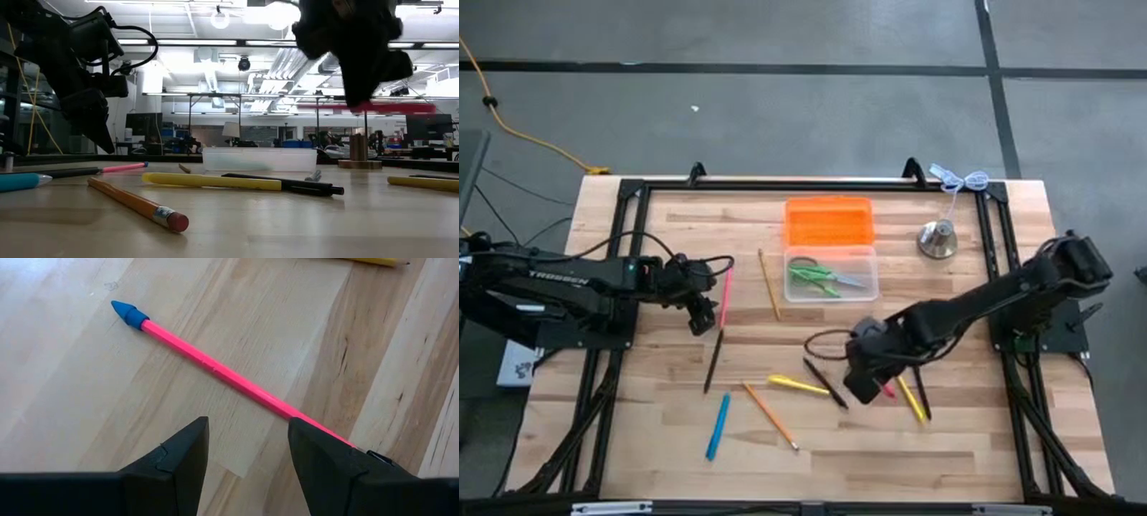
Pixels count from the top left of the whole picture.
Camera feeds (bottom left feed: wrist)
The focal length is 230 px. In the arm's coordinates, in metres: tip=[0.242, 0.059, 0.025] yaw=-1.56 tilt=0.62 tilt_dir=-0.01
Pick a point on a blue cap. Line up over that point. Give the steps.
Blue cap: at (132, 315)
Going straight down, the gripper lands at: (248, 434)
Gap right in the image ≈ -0.070 m
Gap up in the image ≈ 0.070 m
Image right, in the arm's axes = (cos(yaw), sin(yaw)) = (cos(-1.56), sin(-1.56)) = (0.011, -1.000)
Image up, in the arm's axes = (-sin(yaw), cos(yaw)) = (1.000, 0.011)
Move = gap right × image right + gap up × image up = -0.070 × (0.011, -1.000) + 0.070 × (1.000, 0.011) = (0.069, 0.071) m
Goal = tip + move = (0.242, 0.059) + (0.069, 0.071) = (0.311, 0.130) m
Length of the move = √(0.069² + 0.071²) = 0.099 m
Lined up already (within 0.02 m)? 0.099 ≥ 0.02, so no
